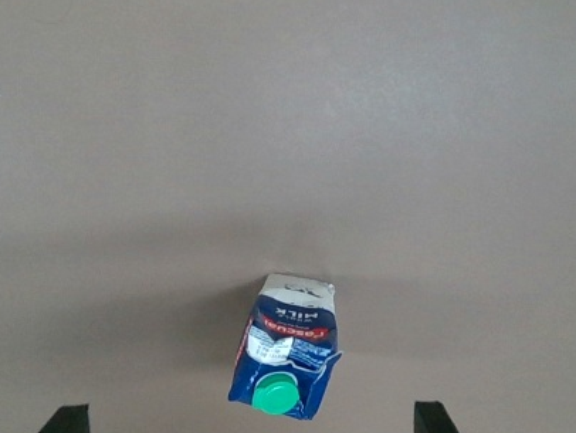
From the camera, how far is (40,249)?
0.597 meters

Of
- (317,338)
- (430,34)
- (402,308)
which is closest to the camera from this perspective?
(317,338)

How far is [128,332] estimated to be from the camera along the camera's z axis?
60.7 centimetres

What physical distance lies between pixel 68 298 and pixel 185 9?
1.099 feet

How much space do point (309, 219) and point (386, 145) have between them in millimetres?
112

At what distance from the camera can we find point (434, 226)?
0.585 meters

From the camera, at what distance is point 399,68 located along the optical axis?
56.5cm

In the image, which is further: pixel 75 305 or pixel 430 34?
pixel 75 305

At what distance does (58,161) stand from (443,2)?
43.4cm

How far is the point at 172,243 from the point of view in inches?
23.36

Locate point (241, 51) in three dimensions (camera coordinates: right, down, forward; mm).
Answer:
(-48, -170, 566)

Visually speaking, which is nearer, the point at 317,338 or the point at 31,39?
the point at 317,338

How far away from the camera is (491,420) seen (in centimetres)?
61.2

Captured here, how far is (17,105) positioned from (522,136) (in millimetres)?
533

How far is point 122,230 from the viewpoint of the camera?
0.593 m

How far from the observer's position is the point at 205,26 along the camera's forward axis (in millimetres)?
564

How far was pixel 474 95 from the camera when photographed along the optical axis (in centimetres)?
56.7

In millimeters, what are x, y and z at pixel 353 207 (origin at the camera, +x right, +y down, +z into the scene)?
(70, -9, 585)

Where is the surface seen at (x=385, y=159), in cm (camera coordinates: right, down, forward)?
(10.2, -6.0, 57.8)

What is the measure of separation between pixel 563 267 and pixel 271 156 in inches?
13.22

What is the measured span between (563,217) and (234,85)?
0.375 m

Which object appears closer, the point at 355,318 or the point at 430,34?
the point at 430,34

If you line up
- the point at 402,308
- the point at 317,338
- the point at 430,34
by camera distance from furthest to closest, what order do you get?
the point at 402,308 > the point at 430,34 > the point at 317,338
